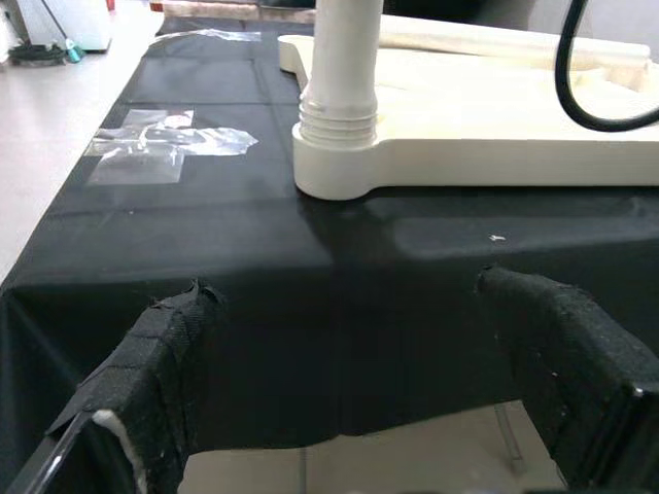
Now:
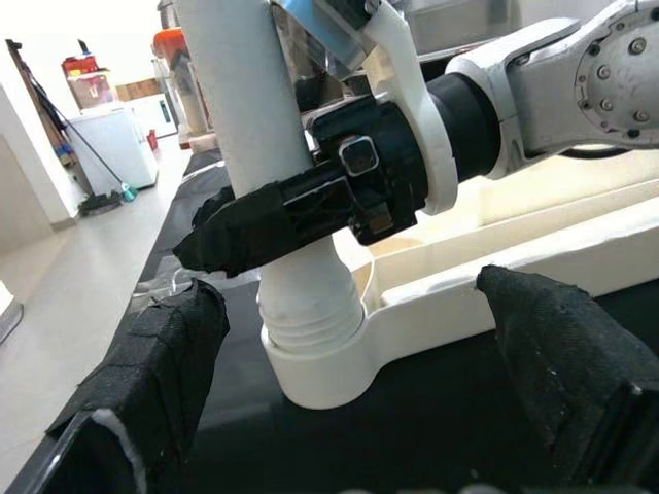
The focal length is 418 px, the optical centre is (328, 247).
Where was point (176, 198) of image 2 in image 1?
[147, 55]
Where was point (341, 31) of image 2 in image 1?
out of view
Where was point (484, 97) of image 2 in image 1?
out of view
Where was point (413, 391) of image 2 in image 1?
[399, 289]
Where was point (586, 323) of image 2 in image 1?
on the gripper
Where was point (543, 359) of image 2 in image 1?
on the gripper
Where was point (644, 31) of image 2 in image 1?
out of view
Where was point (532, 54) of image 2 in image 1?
out of view
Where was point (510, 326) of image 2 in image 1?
on the gripper
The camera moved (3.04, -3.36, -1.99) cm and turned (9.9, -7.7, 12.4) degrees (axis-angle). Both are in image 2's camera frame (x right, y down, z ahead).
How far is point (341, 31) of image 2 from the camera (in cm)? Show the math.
Match in image 1: out of view, so can't triangulate
Depth by eye ≈ 15.3 cm
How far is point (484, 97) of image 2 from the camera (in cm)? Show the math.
Match in image 1: out of view, so can't triangulate
Depth by eye ≈ 16.4 cm
